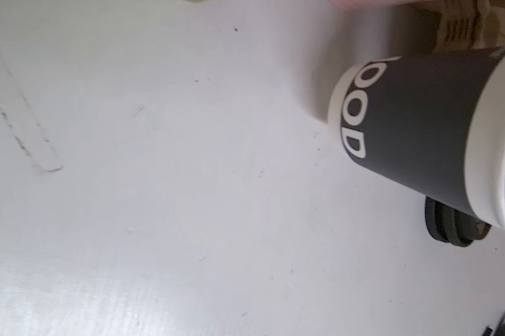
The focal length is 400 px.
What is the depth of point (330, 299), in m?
0.335
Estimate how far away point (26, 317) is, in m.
0.204
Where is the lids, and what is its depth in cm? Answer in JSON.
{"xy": [447, 223], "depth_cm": 38.2}
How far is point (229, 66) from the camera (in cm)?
24.7
